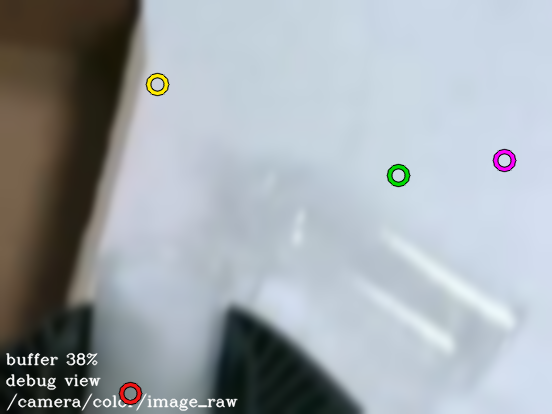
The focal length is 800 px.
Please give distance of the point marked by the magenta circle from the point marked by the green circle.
Around 0.045 m

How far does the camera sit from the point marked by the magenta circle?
Around 0.354 m

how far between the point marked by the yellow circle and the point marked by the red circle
Around 0.242 m

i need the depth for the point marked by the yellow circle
Around 0.353 m

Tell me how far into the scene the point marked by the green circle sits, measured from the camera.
Around 0.347 m

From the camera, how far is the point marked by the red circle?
Around 0.128 m

